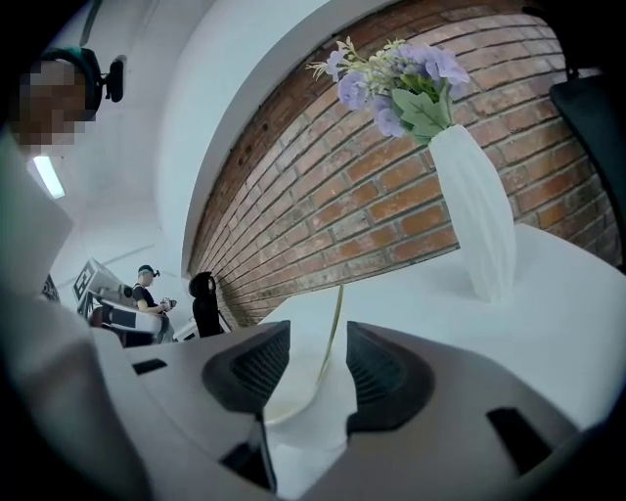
<question>More than 0.4 m between the camera and pixel x=311, y=280? Yes or no?</question>
<answer>yes</answer>
<question>distance from camera to pixel x=272, y=177? No need to be exact.</question>
<answer>0.50 m or so.</answer>
<question>At what distance from the camera does pixel x=435, y=315 appear? No need to be exact.</question>
<answer>0.18 m, roughly.</answer>
<question>distance from pixel x=247, y=304 to pixel x=376, y=180? No need to be exact.</question>
<answer>I get 1.07 m.</answer>
<question>closest to cam between pixel x=376, y=180 and pixel x=295, y=371?</question>
<answer>Going with pixel x=295, y=371.</answer>
<question>Say which is more distant from the camera: pixel x=302, y=387 or pixel x=247, y=304.</question>
<answer>Pixel x=247, y=304 is further away.</answer>
